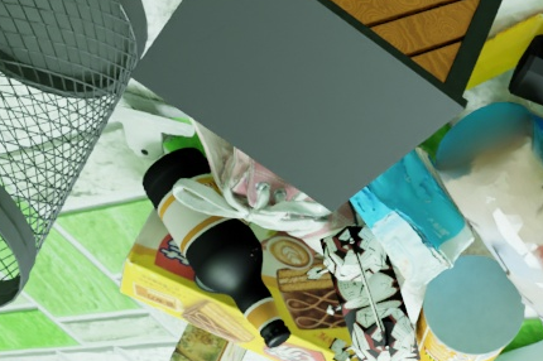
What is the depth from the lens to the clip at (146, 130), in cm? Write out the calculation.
Edge pixels: (127, 94), (183, 136)
Actual size across the line of sight ≈ 5.9 cm
Apparent size = √((183 − 127)² + (136 − 94)²) = 70 px
Focal length ≈ 1160 px
Depth = focal length × actual size ÷ apparent size = 1160 × 5.9 ÷ 70 = 97.8 cm
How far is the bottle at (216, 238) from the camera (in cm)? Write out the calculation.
Edge pixels: (164, 155), (281, 345)
Actual size across the line of sight ≈ 18.5 cm
Apparent size = √((281 − 164)² + (345 − 155)²) = 223 px
Depth = focal length × actual size ÷ apparent size = 1160 × 18.5 ÷ 223 = 96.2 cm
